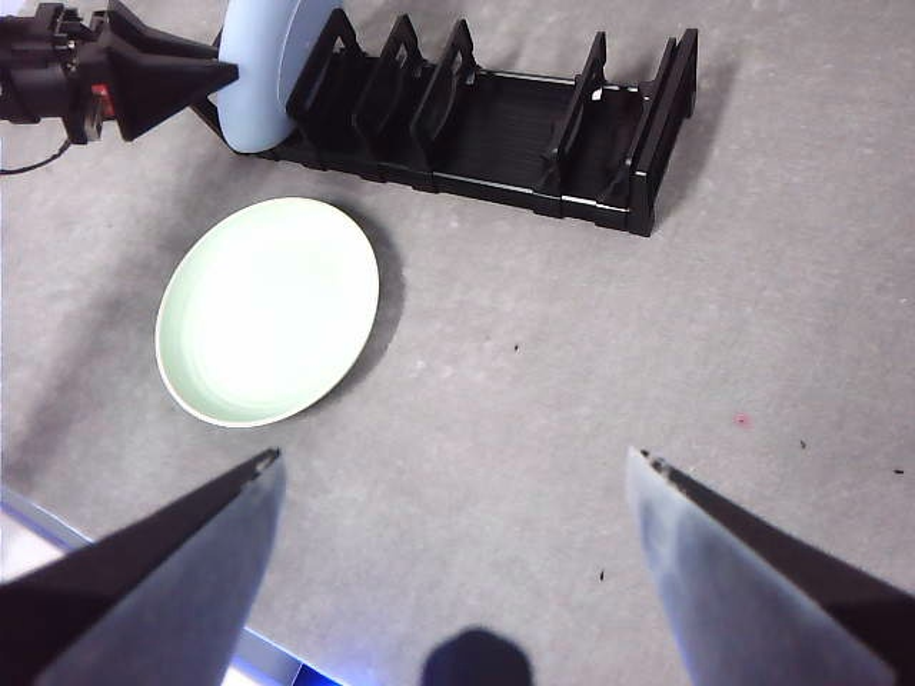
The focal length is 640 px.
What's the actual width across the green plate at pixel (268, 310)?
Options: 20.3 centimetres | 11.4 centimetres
20.3 centimetres

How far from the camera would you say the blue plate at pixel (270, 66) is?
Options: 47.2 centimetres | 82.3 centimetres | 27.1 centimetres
47.2 centimetres

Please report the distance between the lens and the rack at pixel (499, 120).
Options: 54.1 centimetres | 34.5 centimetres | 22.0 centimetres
54.1 centimetres

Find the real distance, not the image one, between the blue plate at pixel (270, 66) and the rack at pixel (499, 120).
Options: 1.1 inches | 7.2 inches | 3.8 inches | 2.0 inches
7.2 inches

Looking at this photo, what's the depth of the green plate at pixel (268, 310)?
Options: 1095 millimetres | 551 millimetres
551 millimetres

